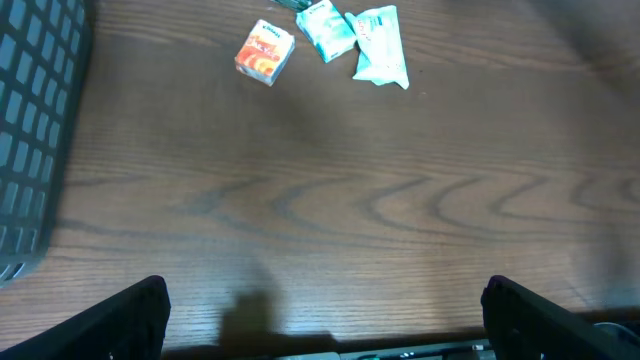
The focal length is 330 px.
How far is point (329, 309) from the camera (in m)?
0.392
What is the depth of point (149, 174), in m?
0.386
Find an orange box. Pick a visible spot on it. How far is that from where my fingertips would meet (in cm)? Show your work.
Where the fingertips would meet: pixel (318, 295), depth ≈ 9.5 cm
Orange box: pixel (270, 44), depth ≈ 42.1 cm
Forward = object depth - fingertip depth = 42.1 - 9.5 = 32.6 cm
Right of the fingertips ≈ -6.6 cm
Down from the fingertips ≈ -21.1 cm
Straight-line distance = sqrt(forward^2 + right^2 + down^2) = sqrt(32.6^2 + (-6.6)^2 + (-21.1)^2) = 39.4 cm
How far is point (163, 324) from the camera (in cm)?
9.7
